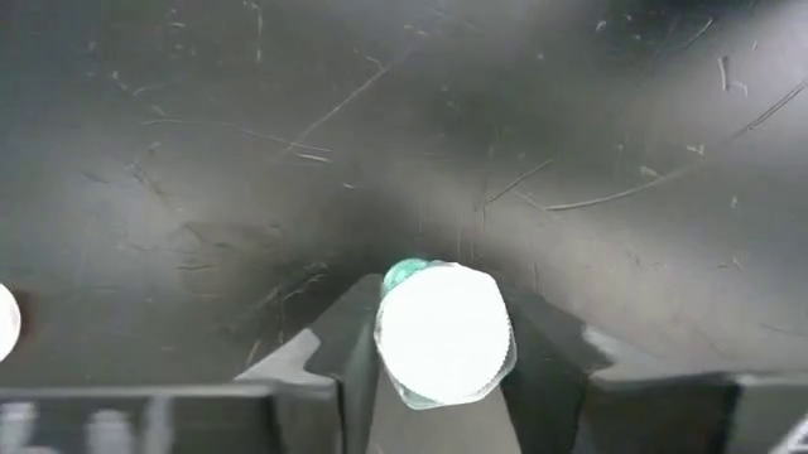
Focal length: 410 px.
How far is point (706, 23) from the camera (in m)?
0.147
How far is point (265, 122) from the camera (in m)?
0.146
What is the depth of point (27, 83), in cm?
14.5
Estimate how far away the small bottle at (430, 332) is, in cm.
8.0
